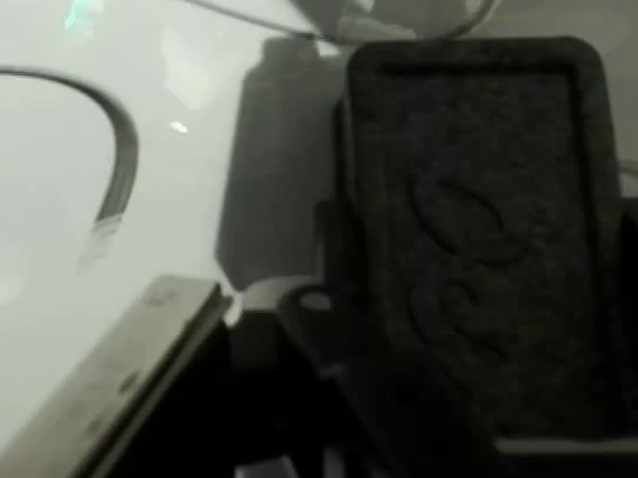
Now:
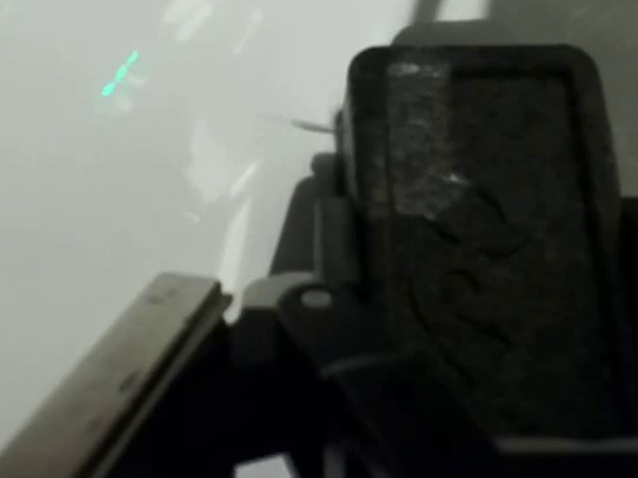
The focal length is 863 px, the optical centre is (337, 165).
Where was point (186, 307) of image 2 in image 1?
on the gripper
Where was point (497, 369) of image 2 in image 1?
moved
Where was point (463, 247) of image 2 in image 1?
moved
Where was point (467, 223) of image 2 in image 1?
moved
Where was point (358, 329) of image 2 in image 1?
on the gripper
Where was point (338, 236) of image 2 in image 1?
on the gripper
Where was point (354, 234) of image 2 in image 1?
on the gripper
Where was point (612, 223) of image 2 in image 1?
on the gripper
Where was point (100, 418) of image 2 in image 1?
on the gripper
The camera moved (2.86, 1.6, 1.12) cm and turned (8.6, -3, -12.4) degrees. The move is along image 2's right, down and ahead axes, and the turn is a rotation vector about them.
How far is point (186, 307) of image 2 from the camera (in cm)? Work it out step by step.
In image 1: it moves with the camera, so can't triangulate
Depth ≈ 11.7 cm
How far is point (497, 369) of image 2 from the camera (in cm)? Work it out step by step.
In image 1: it moved, so can't triangulate
Depth ≈ 14.1 cm
